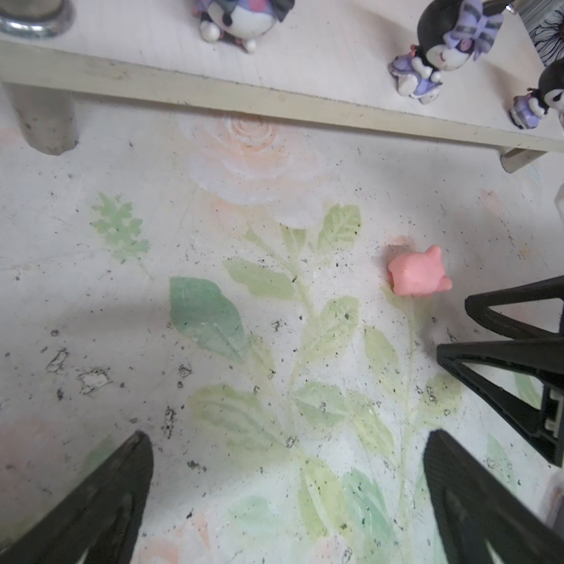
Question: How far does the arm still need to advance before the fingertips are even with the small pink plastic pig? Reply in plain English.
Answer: The remaining forward travel before the fingers are even with the small pink plastic pig is 5.3 inches.

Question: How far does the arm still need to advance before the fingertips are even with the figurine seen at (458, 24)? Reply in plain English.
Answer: The remaining forward travel before the fingers are even with the figurine seen at (458, 24) is 5.3 inches.

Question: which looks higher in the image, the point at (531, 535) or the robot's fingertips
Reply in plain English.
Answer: The robot's fingertips are higher in the image.

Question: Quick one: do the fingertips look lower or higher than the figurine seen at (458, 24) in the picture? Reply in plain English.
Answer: In the picture, the fingertips appear lower than the figurine seen at (458, 24).

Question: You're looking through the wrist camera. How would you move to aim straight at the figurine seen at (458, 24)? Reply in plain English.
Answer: The gripper is lined up with the figurine seen at (458, 24) once it moves 3.5 inches right and 4.8 inches up.

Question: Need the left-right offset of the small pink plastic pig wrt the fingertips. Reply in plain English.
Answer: The side offset from the fingertips to the small pink plastic pig works out to 3.6 inches right.

